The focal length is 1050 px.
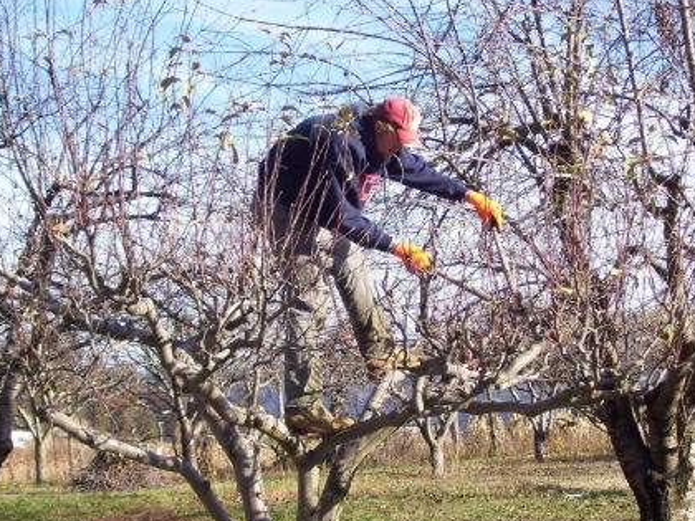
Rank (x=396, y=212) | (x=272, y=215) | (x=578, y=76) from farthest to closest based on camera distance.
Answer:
(x=396, y=212) > (x=578, y=76) > (x=272, y=215)

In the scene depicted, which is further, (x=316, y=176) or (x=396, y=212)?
(x=396, y=212)

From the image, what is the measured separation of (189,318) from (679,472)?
403 cm

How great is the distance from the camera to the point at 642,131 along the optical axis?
509cm

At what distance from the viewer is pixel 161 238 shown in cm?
452

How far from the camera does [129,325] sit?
4723 millimetres

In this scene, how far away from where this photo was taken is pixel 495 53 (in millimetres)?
5525

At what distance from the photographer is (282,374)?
5226 millimetres

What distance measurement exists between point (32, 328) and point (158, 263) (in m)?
0.99

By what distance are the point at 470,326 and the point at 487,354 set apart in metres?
0.17

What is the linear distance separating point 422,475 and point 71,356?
46.2 feet

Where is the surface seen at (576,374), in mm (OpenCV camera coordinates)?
(1044, 520, 4784)

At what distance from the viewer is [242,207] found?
15.0ft

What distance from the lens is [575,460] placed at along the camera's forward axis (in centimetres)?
2307

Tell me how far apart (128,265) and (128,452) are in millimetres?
1209

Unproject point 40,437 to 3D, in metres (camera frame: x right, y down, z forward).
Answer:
(-5.92, 3.42, 20.32)

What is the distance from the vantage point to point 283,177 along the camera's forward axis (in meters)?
4.52

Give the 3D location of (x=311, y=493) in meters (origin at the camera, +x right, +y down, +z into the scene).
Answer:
(-0.18, 1.16, 5.24)

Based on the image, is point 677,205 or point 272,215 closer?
point 272,215

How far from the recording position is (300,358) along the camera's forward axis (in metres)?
4.58

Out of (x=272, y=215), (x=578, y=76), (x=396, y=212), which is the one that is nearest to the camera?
(x=272, y=215)

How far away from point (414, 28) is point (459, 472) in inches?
634

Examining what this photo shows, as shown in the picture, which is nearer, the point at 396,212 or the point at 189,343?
the point at 189,343
